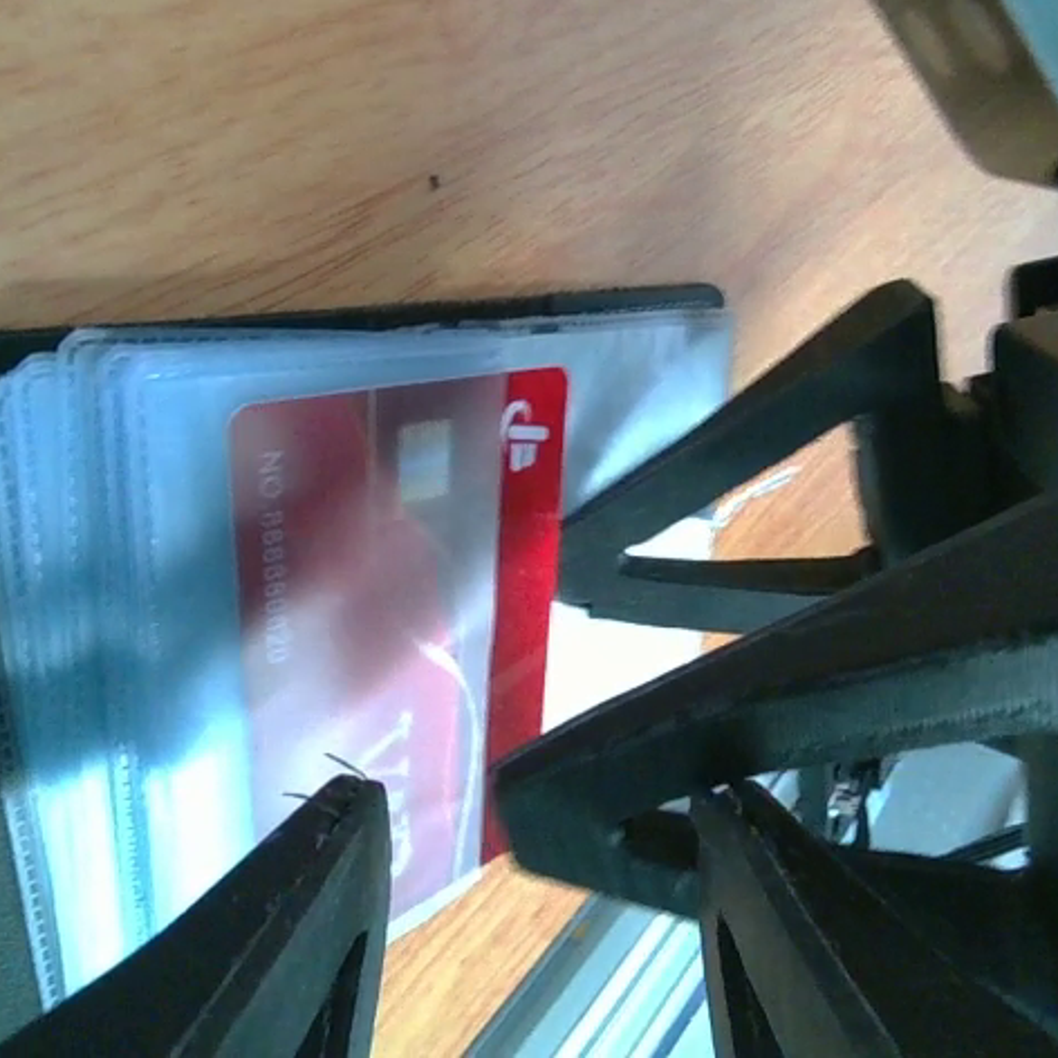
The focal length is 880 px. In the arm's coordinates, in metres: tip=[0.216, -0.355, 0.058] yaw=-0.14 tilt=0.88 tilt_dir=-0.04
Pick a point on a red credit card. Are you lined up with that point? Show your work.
Red credit card: at (397, 509)
Where the gripper would land, going straight down: (335, 700)
Offset right in the image ≈ 0.013 m
Offset up in the image ≈ 0.024 m
Image right, in the arm's axes = (cos(yaw), sin(yaw)) = (cos(-0.14), sin(-0.14)) = (0.990, -0.140)
Image up, in the arm's axes = (-sin(yaw), cos(yaw)) = (0.140, 0.990)
Move = offset right × image right + offset up × image up = 0.013 × (0.990, -0.140) + 0.024 × (0.140, 0.990) = (0.016, 0.022) m
Goal = tip + move = (0.216, -0.355) + (0.016, 0.022) = (0.232, -0.333) m
Distance to move = √(0.016² + 0.022²) = 0.027 m
Lined up (within 0.02 m)? 0.027 ≥ 0.02, so no
